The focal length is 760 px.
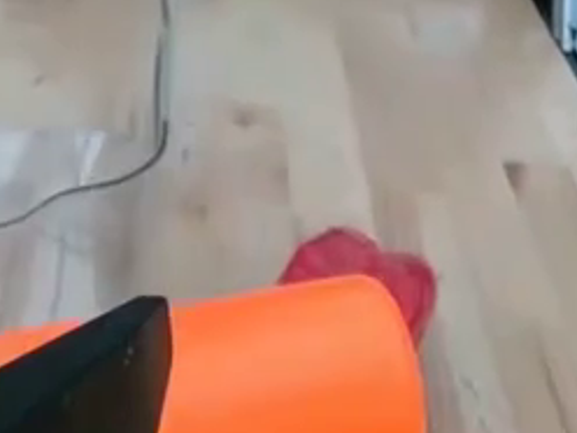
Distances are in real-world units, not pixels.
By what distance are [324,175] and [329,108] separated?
2.59 inches

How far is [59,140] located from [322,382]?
272 mm

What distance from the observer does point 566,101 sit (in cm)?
53.1

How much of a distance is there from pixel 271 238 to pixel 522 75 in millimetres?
260

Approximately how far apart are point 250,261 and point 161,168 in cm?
8.3

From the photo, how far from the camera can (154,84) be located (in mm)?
487

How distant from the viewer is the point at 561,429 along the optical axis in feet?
1.129

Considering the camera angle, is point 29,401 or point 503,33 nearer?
point 29,401

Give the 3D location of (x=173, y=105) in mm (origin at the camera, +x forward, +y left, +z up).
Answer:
(476, 71, 70)

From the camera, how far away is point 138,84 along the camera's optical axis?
485 mm

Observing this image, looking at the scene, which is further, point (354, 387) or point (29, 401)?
point (354, 387)

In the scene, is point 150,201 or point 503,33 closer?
point 150,201

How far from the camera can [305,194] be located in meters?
0.434

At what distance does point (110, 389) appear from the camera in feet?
0.290

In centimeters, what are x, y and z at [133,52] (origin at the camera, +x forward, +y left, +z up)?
(50.9, 10.3, 11.0)

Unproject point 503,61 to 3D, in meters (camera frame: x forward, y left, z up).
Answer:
(0.559, -0.164, 0.118)

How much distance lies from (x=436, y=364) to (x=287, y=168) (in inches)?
5.86

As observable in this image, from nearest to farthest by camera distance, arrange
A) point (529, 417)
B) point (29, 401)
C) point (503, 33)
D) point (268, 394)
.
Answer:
point (29, 401), point (268, 394), point (529, 417), point (503, 33)

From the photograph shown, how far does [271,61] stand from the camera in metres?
0.521

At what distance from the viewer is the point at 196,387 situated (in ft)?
0.742

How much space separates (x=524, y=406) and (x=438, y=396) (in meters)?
0.041

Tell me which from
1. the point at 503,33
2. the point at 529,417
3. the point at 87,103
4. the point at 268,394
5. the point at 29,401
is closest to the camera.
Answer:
the point at 29,401

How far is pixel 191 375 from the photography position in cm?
22.7
